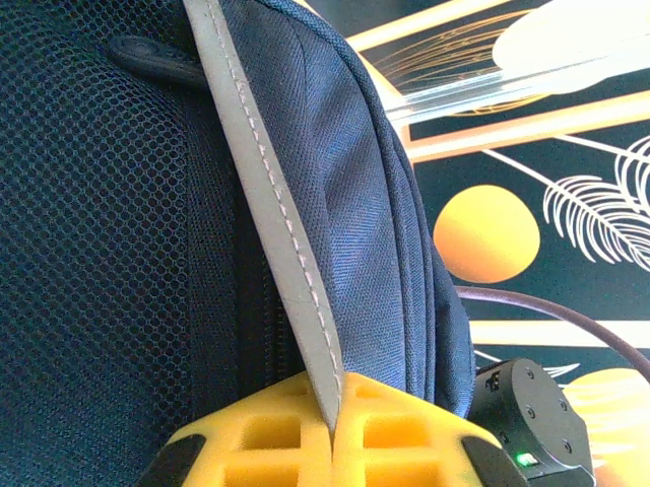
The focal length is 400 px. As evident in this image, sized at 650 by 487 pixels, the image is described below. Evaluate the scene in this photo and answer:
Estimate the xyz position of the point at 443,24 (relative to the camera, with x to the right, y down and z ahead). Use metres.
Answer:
(0.154, -0.284, 0.511)

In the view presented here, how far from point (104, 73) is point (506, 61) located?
0.687m

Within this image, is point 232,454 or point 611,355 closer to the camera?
point 232,454

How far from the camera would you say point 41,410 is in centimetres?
8.0

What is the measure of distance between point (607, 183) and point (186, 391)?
74.0 centimetres

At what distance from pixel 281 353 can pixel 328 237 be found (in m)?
0.028

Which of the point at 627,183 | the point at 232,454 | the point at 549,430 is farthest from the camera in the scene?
the point at 627,183

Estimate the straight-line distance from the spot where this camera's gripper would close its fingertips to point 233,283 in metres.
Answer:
0.034

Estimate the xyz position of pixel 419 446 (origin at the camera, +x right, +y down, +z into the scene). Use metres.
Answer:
(0.016, 0.034, 0.067)

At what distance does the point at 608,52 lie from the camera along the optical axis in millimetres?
609

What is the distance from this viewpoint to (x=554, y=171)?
0.670 meters

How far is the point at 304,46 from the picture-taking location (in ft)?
0.362

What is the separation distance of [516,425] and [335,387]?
167mm

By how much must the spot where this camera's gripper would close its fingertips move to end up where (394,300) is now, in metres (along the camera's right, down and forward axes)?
(0.018, -0.019, 0.016)

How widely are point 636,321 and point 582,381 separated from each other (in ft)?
0.423

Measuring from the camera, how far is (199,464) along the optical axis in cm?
5.6

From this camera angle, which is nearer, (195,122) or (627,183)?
(195,122)

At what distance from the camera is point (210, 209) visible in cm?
9.5

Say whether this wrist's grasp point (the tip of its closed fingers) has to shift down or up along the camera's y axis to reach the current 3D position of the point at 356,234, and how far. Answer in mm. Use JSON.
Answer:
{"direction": "up", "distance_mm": 37}

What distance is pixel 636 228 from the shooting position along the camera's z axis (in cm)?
61.8

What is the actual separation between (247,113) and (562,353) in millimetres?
755

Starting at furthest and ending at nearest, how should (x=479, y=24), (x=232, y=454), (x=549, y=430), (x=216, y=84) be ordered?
(x=479, y=24), (x=549, y=430), (x=216, y=84), (x=232, y=454)

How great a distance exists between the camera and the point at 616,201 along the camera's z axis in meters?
0.629

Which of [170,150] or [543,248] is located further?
[543,248]

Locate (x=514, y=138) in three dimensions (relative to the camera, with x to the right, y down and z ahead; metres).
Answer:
(0.334, -0.188, 0.697)

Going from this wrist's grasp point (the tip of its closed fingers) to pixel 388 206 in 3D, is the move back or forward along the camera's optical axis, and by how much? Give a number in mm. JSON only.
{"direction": "forward", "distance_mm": 26}

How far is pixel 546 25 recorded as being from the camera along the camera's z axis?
1.758ft
